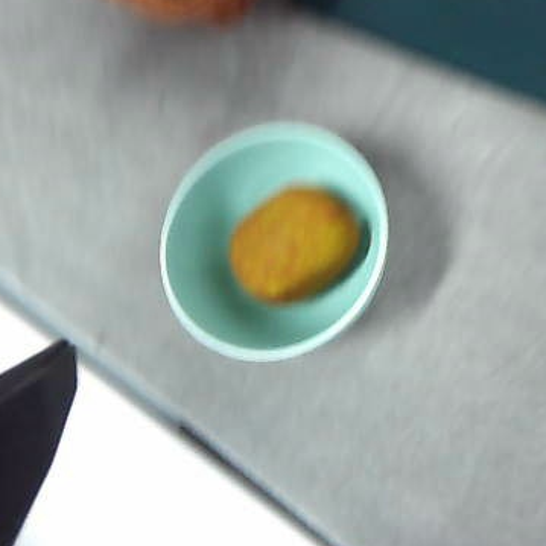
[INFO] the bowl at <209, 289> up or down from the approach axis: down
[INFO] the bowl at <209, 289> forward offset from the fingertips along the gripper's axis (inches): 8.9
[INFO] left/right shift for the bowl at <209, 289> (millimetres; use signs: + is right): -66
